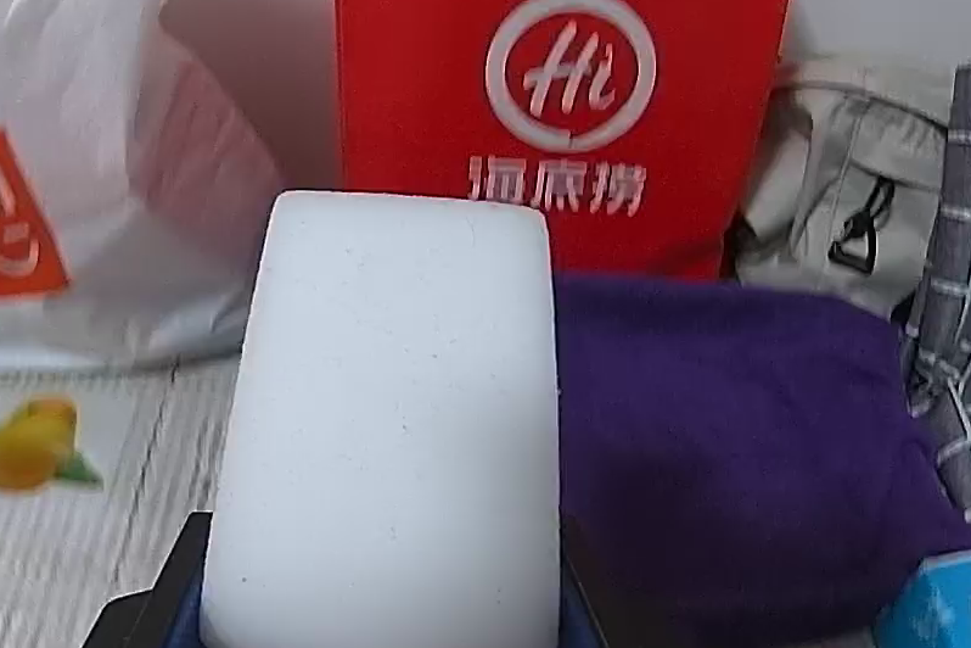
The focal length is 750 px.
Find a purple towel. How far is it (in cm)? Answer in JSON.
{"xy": [747, 465], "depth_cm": 35.6}
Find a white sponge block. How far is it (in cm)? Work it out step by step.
Pixel: (389, 515)
Endpoints: (229, 425), (556, 452)
Apparent size = √((556 - 229)² + (452 - 425)²) = 328 px
Physical size ≈ 4.8 cm
Distance = focal length × physical size / apparent size = 750 × 4.8 / 328 = 11.0 cm
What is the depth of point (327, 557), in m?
0.10
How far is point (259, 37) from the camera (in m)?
0.44
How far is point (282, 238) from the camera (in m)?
0.12
